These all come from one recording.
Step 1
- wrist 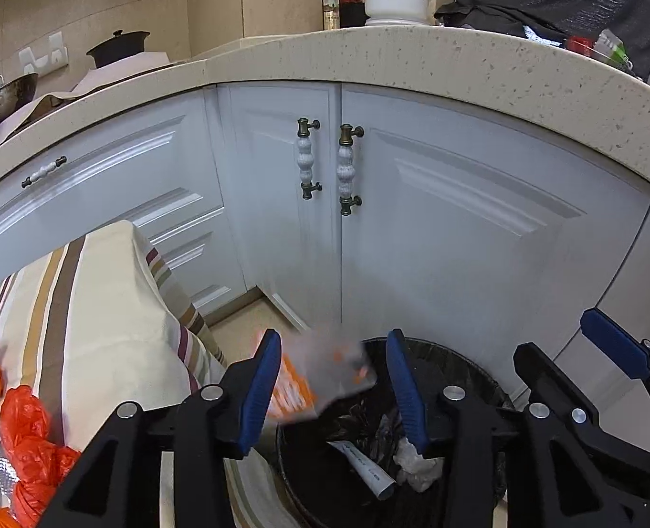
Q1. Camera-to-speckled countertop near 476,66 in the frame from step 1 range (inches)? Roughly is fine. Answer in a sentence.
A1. From the lens, the speckled countertop near 476,66 in the frame from step 1 is about 6 inches away.

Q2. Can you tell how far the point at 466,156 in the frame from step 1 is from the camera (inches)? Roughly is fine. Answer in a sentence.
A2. The point at 466,156 in the frame from step 1 has a depth from the camera of 9 inches.

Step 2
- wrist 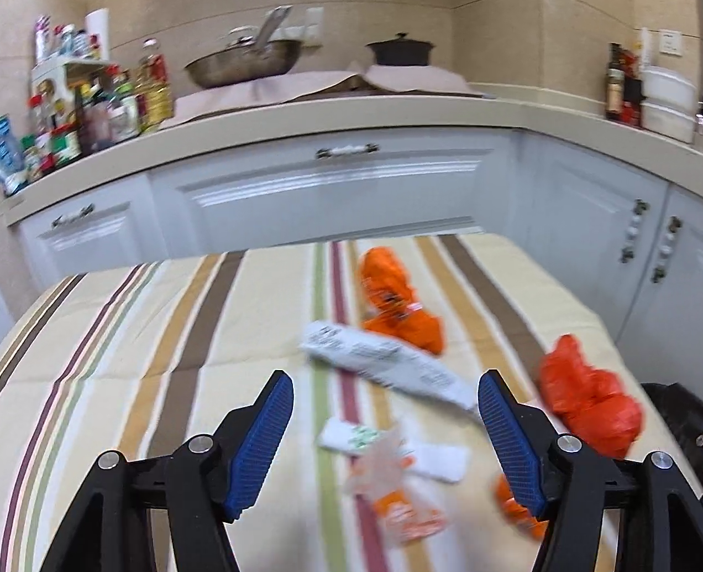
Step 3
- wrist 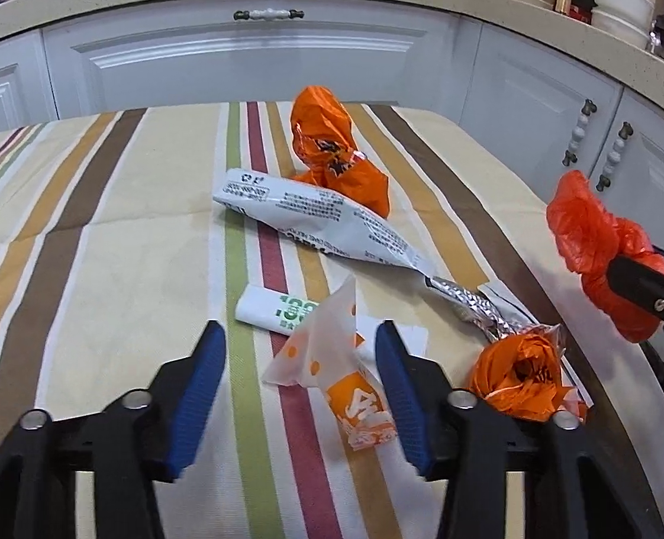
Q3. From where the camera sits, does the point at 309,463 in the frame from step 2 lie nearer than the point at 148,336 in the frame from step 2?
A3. Yes.

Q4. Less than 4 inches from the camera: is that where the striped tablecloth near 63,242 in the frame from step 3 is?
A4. No.

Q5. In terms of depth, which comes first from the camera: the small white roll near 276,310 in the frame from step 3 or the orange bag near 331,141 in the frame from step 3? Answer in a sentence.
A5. The nearer to the camera, of the small white roll near 276,310 in the frame from step 3 and the orange bag near 331,141 in the frame from step 3, is the small white roll.

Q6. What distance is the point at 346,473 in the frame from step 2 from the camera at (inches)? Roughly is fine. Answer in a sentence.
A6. From the lens, the point at 346,473 in the frame from step 2 is about 7 inches away.

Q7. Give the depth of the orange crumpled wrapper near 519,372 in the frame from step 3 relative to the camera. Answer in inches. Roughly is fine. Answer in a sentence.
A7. From the lens, the orange crumpled wrapper near 519,372 in the frame from step 3 is about 5 inches away.

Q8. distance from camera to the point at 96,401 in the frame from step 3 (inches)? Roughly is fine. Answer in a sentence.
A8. Along the camera's viewing axis, the point at 96,401 in the frame from step 3 is 5 inches out.

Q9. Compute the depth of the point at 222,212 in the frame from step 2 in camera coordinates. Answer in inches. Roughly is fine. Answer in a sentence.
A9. The picture puts the point at 222,212 in the frame from step 2 at a depth of 25 inches.

